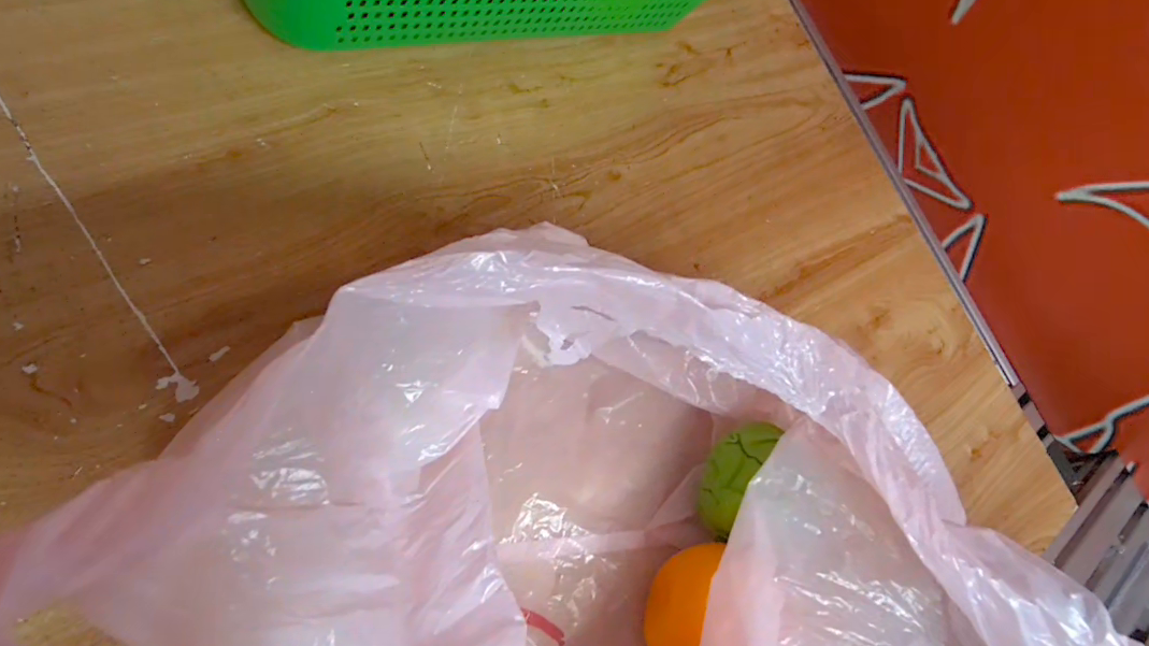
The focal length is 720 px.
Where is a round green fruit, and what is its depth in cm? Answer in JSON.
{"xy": [741, 472], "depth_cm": 37.7}
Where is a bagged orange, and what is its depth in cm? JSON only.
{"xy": [684, 615], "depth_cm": 35.7}
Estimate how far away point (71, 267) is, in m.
0.324
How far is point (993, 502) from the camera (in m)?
0.546
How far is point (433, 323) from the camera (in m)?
0.236
